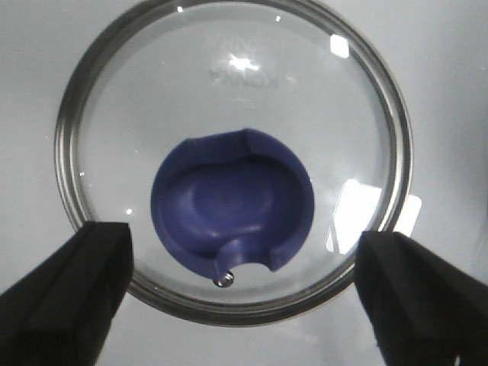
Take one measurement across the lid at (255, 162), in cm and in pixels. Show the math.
Actual span ≈ 18.1 cm
Edge pixels: (56, 162), (410, 162)
Span in the image = 410 - 56 = 354 px
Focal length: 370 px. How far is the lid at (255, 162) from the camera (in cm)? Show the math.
Distance from the camera = focal length · actual span / span in the image = 370 · 18.1 / 354 = 18.9 cm
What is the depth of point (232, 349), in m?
0.22
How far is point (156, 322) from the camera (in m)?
0.22
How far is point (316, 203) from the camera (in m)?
0.20
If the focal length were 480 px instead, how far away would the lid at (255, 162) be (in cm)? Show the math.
Distance from the camera = focal length · actual span / span in the image = 480 · 18.1 / 354 = 24.5 cm
